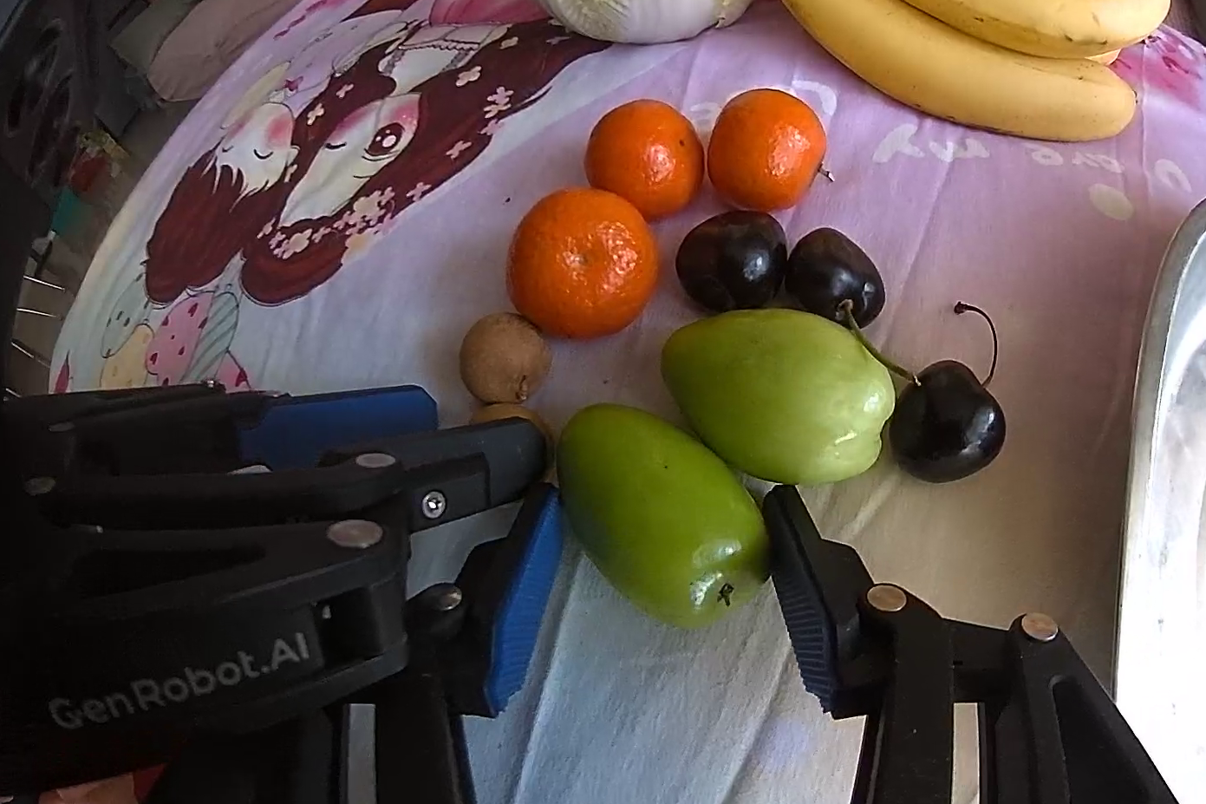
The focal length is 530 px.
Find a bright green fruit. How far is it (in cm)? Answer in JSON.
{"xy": [669, 525], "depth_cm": 9.9}
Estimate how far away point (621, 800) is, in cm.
9.5
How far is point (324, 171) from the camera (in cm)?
21.9
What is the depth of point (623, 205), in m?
0.133
